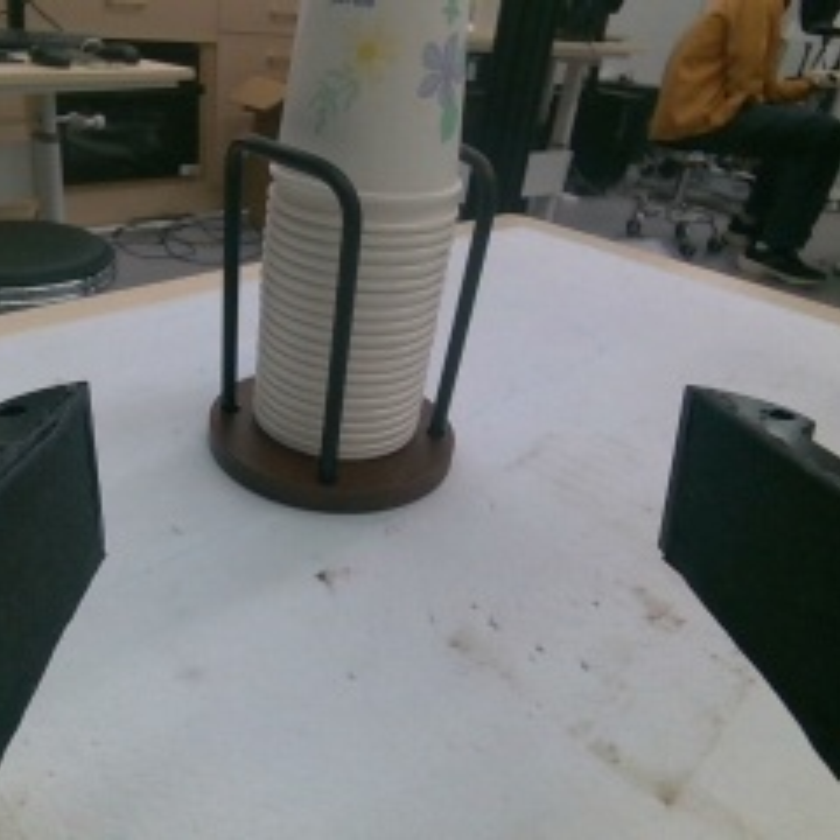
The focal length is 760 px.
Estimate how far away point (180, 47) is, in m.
2.571
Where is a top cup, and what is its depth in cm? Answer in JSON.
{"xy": [372, 96], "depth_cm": 24.2}
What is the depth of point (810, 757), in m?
0.215
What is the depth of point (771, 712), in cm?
22.9
